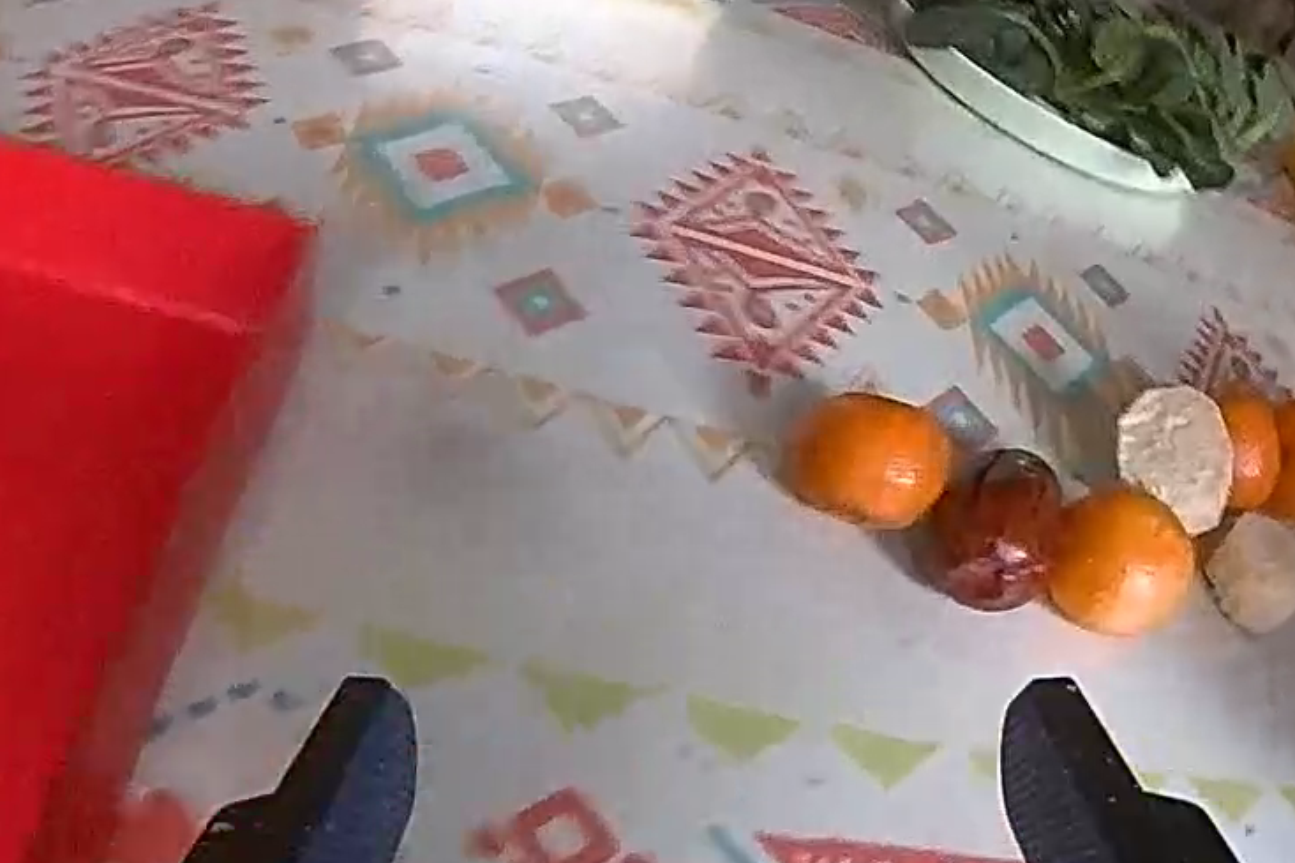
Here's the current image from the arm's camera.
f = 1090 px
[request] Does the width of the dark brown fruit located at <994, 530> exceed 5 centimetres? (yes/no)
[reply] no
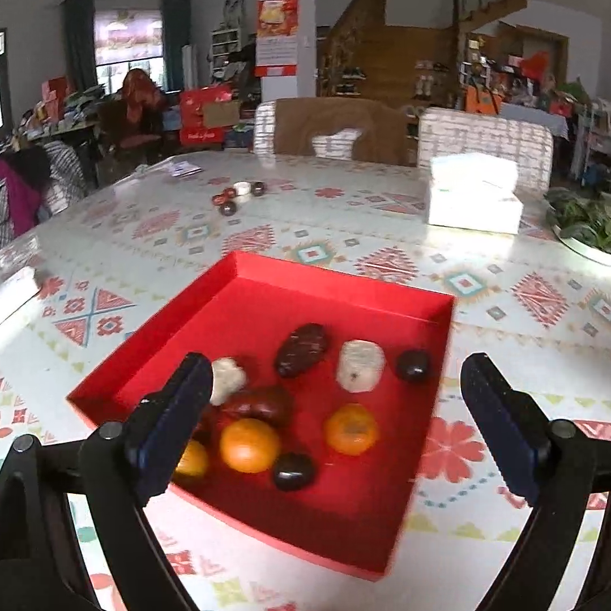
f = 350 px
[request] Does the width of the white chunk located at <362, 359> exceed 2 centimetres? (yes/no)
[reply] yes
